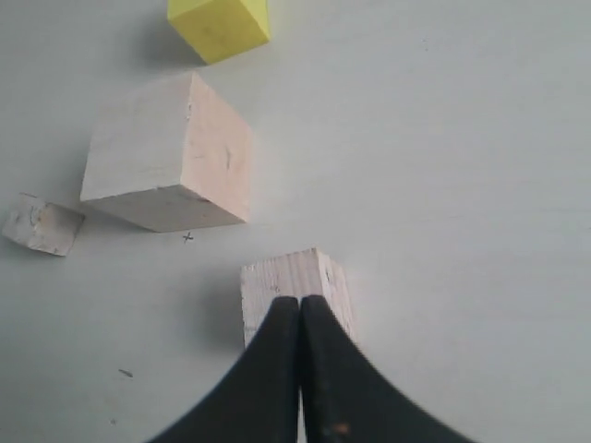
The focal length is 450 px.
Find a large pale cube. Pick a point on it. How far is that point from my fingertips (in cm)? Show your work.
Where the fingertips would meet: pixel (299, 331), depth ≈ 12.0 cm
Large pale cube: pixel (169, 161), depth ≈ 27.3 cm
Forward = object depth − fingertip depth = 27.3 − 12.0 = 15.3 cm
Right of the fingertips ≈ -7.6 cm
Down from the fingertips ≈ -5.9 cm
Distance = √(forward² + right² + down²) = √(15.3² + (-7.6)² + (-5.9)²) = 18.1 cm
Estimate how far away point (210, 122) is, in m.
0.301
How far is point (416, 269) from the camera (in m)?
0.276
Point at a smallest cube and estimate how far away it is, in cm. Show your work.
Pixel: (43, 226)
Edge pixels: (32, 250), (51, 203)
Apparent size = √((51 − 32)² + (250 − 203)²) = 51 px
True size ≈ 4.0 cm
Depth = focal length × true size / apparent size = 450 × 4.0 / 51 = 35.3 cm
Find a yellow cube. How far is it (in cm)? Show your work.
Pixel: (220, 28)
Edge pixels: (177, 31), (269, 31)
Apparent size = 269 − 177 = 92 px
True size ≈ 7.4 cm
Depth = focal length × true size / apparent size = 450 × 7.4 / 92 = 36.2 cm
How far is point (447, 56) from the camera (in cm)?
31.4
